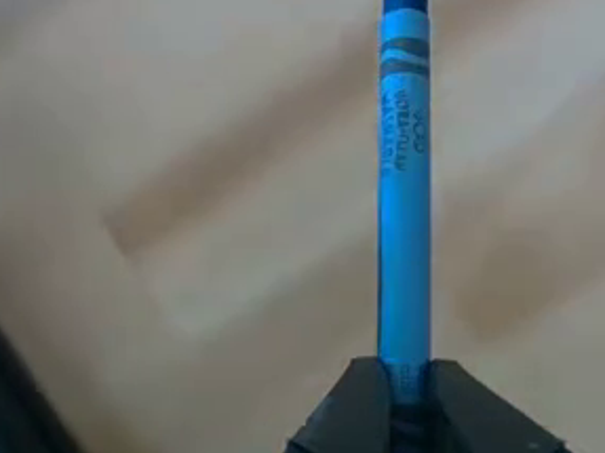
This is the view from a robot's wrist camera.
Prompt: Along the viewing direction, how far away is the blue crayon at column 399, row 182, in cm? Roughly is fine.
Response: 11 centimeters.

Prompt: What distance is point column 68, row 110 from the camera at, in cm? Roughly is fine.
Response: 20 centimeters.

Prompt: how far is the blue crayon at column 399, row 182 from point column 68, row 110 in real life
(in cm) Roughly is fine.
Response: 12 centimeters.

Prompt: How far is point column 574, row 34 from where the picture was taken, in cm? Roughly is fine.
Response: 17 centimeters.

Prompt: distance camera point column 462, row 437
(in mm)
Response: 75 millimeters.

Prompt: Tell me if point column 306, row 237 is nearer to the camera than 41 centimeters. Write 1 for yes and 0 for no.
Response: 1

